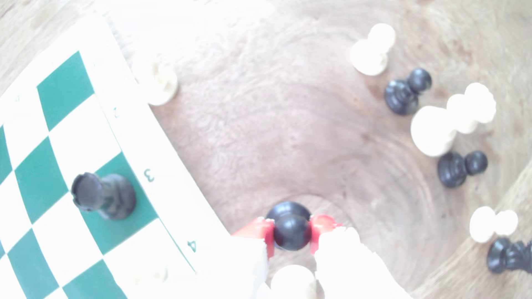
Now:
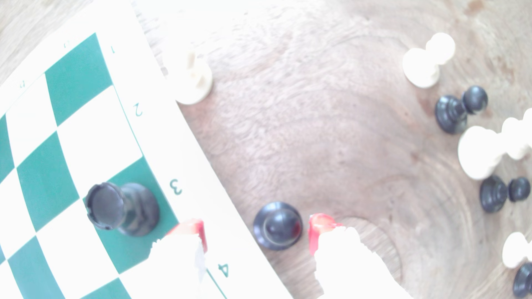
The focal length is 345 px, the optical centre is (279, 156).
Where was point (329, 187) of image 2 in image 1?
[283, 168]
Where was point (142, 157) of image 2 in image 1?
[121, 152]
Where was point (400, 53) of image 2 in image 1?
[348, 47]
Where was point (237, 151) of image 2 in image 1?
[200, 142]
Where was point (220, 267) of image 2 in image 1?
[189, 243]
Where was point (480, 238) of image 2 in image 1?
[442, 213]
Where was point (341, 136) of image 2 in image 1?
[292, 123]
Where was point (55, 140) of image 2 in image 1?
[47, 144]
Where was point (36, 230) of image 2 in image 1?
[32, 223]
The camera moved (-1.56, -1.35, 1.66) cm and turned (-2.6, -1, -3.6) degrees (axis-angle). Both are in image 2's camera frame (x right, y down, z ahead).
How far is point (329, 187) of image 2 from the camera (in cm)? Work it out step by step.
Match in image 1: (283, 168)
Lens distortion: small
Corrected for the turn = (283, 168) rotated by (2.6, 1, 3.6) degrees = (289, 153)
Parallax in x = 289 - 329 = -40 px
Pixels from centre = 289 - 279 = 10 px
Depth = (focal length × move right - pixels from centre × move ahead) / parallax = (345 × (-1.56) - 10 × 1.66) / (-40) = (-538.2 - 16.6) / (-40) = -554.8 / (-40) = 13.9 cm
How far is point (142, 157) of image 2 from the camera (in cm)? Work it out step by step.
Match in image 1: (121, 152)
Lens distortion: too large to triangulate
Estimated depth ≈ 13.2 cm
